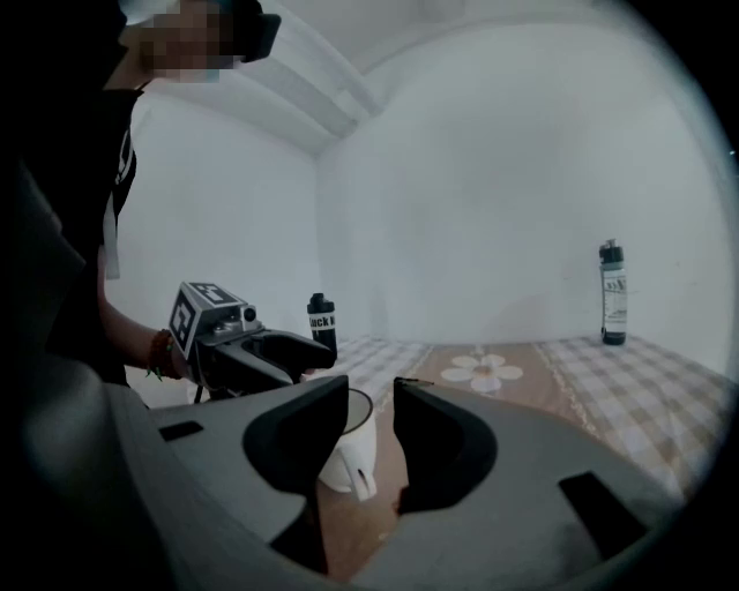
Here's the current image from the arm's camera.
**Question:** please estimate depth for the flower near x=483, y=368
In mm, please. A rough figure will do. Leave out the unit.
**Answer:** 334

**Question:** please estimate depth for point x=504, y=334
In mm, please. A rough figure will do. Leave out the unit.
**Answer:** 451

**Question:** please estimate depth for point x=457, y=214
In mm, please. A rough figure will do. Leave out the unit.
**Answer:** 515

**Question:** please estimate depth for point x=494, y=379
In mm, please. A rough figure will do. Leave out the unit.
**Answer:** 282

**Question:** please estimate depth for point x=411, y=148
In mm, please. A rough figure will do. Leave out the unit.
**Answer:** 583

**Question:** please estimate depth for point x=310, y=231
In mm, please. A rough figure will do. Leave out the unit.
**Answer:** 868

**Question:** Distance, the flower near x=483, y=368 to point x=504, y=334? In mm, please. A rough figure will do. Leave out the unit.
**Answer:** 200

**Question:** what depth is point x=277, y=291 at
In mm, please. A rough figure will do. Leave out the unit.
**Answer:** 711

